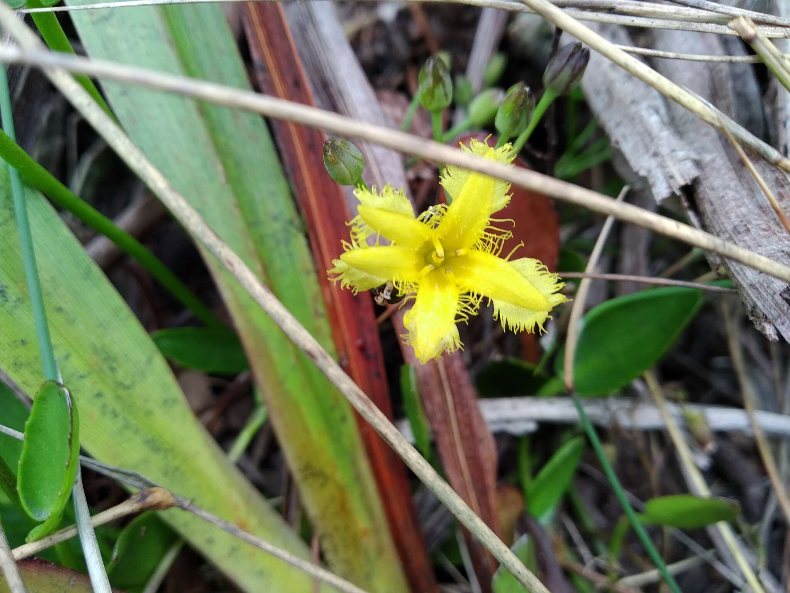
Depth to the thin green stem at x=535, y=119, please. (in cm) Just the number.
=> 10.0
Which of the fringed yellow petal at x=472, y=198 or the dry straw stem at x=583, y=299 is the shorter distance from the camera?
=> fringed yellow petal
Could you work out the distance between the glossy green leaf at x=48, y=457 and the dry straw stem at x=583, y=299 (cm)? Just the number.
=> 7.5
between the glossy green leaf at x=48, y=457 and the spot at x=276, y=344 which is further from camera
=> spot at x=276, y=344
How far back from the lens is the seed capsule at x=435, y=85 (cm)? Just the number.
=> 10.0
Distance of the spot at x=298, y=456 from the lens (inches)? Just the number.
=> 4.1
